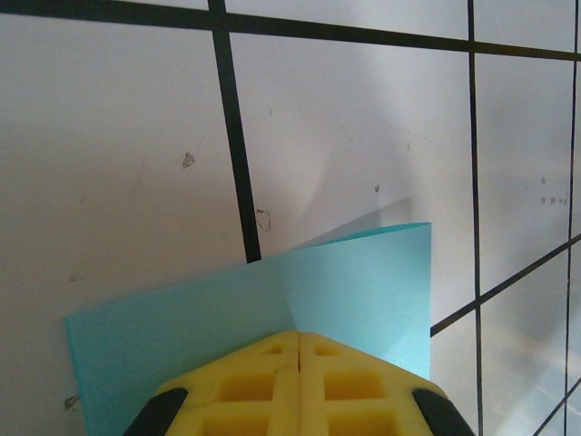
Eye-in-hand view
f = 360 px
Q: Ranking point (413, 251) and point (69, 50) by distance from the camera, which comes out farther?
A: Point (413, 251).
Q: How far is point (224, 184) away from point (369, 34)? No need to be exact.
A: 6 cm.
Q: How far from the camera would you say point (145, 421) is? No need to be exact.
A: 6 cm.
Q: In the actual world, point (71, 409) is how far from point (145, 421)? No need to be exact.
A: 2 cm.
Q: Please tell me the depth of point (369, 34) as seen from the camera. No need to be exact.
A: 10 cm.
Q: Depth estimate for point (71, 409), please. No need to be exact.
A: 7 cm.
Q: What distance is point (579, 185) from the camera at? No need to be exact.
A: 20 cm.
